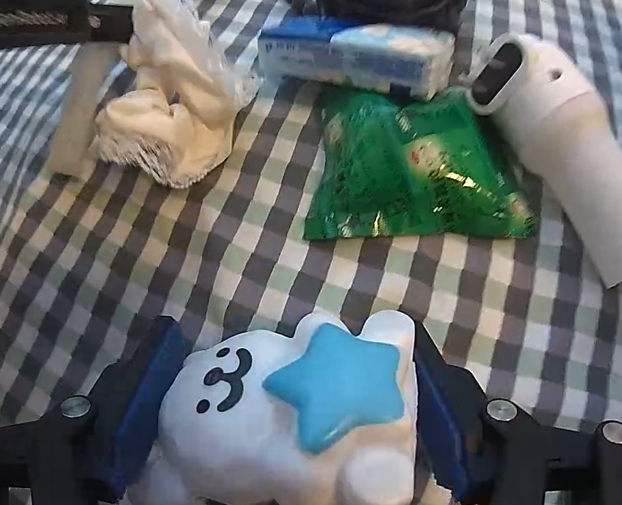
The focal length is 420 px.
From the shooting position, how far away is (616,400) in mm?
116

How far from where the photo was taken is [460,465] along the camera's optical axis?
0.233 ft

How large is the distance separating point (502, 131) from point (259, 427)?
0.136m

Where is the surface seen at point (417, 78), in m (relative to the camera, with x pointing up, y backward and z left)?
(0.065, -0.147, -0.041)

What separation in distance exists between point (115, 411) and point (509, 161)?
0.161 metres

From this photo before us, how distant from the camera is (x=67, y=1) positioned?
105 millimetres

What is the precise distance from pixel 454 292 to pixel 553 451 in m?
0.080

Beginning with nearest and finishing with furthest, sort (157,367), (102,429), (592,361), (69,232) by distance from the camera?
(102,429), (157,367), (592,361), (69,232)

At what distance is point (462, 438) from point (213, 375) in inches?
2.24

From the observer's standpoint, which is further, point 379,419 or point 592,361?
point 592,361

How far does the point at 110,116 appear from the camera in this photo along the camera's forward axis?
0.479 ft

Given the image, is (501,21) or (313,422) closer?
(313,422)

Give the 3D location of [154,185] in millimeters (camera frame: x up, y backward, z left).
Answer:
(29, -177, 69)

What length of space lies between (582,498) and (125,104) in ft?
0.616

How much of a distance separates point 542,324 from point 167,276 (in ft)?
0.468

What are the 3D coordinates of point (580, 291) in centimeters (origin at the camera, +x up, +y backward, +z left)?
(-1.6, -13.4, -10.1)

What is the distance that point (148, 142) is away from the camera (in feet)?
0.489

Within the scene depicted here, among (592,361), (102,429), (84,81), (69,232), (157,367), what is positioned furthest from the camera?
(69,232)

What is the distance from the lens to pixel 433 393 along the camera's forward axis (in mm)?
89

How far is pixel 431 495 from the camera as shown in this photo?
0.386 ft

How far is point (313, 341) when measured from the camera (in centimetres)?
9.7

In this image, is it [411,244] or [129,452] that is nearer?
[129,452]

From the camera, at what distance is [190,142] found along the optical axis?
0.511ft
